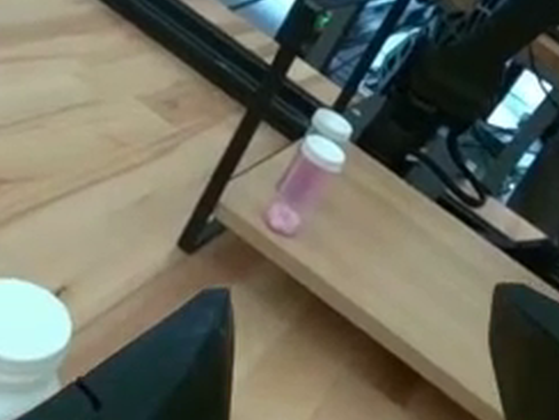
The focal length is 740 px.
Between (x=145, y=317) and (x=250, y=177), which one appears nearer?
(x=145, y=317)

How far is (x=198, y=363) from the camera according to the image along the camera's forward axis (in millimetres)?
82

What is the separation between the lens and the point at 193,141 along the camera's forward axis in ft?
1.95

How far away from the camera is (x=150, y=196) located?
509mm

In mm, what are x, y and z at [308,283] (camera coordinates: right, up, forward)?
(17, -44, 452)

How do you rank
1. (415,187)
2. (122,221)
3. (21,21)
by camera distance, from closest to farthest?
1. (122,221)
2. (21,21)
3. (415,187)

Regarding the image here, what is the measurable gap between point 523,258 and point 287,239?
253mm

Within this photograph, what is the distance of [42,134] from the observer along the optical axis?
1.657 feet

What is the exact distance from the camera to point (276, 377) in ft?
1.42

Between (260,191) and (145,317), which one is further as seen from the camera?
(260,191)

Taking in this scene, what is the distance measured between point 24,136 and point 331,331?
0.24 metres

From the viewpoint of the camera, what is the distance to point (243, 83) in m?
0.69

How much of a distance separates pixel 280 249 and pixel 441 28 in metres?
0.25

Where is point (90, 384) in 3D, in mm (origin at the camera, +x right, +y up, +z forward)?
(-19, -17, 75)

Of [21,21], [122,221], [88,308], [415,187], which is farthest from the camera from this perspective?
[415,187]

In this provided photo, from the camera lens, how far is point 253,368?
1.404 ft

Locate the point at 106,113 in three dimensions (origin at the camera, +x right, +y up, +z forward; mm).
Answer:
(-131, 73, 563)

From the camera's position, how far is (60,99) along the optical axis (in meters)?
0.55

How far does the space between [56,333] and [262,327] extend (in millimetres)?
207

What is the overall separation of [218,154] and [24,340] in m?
0.35

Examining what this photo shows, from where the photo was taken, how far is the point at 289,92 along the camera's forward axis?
2.364 feet

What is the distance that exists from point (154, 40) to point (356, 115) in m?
0.21

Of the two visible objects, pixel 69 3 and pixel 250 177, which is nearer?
pixel 250 177
